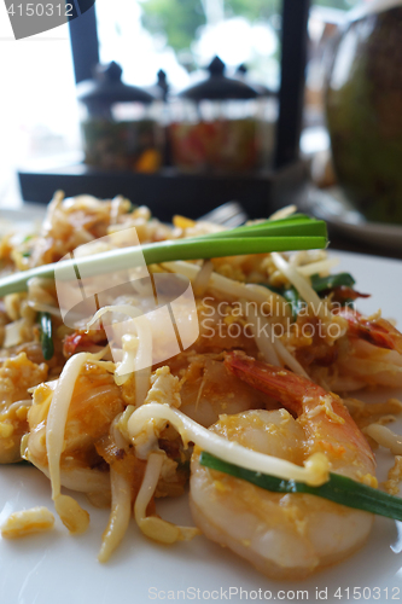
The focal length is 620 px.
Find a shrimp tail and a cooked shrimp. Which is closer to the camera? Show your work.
Shrimp tail: pixel (308, 408), depth ≈ 17.0 cm
Cooked shrimp: pixel (278, 514), depth ≈ 15.0 cm
Depths: 15.0 < 17.0
Closer to the camera: cooked shrimp
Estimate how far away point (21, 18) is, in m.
0.20
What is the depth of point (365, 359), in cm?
20.6
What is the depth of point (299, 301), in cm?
20.7
